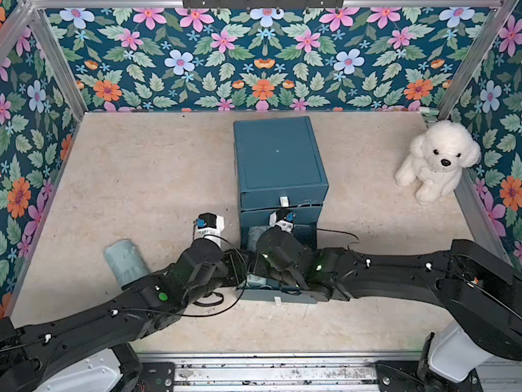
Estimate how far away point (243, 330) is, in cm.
82.0
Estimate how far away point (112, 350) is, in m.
0.655
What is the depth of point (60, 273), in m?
0.901
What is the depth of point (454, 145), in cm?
90.3
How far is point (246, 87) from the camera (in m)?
1.189
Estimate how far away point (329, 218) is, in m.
0.998
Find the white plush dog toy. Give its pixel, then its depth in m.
(438, 157), 0.907 m
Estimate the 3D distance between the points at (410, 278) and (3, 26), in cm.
97.0
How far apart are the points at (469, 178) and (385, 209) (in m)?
0.325
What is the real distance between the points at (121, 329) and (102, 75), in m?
0.817
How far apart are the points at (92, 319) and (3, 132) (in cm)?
58.4
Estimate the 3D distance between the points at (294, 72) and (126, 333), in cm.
84.5
